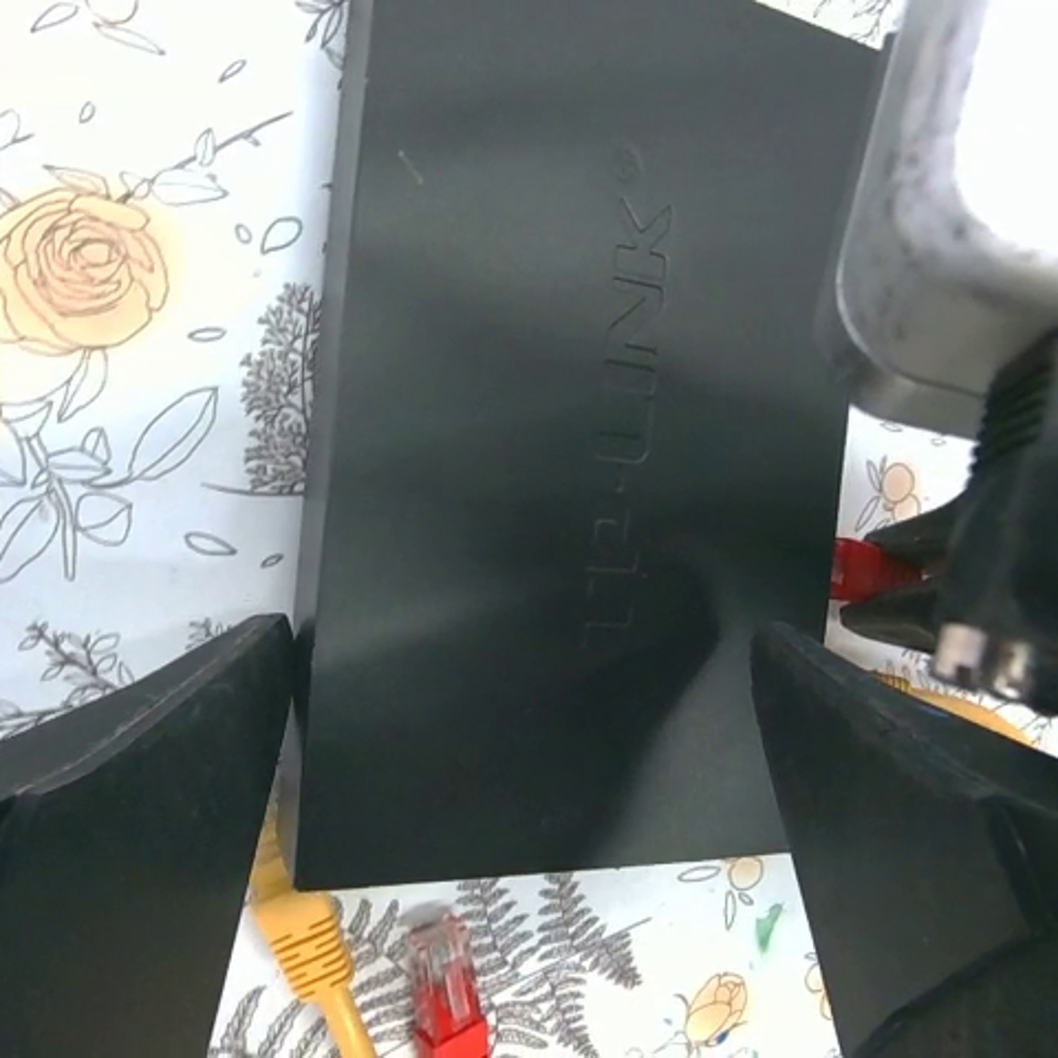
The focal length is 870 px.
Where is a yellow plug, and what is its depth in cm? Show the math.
Position in the image: (300, 931)
Opposite edges: (275, 959), (338, 928)
Size in pixels = √((338 − 275)² + (959 − 928)²) = 70 px
Real size ≈ 1.3 cm
Depth = focal length × real size ÷ size in pixels = 870 × 1.3 ÷ 70 = 16.2 cm
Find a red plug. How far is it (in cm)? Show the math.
Position in the image: (444, 959)
Opposite edges: (414, 988), (475, 984)
Size in pixels = √((475 − 414)² + (988 − 984)²) = 61 px
Real size ≈ 1.3 cm
Depth = focal length × real size ÷ size in pixels = 870 × 1.3 ÷ 61 = 18.5 cm
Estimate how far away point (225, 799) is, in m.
0.118
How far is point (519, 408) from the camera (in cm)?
14.6
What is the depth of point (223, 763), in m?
0.117
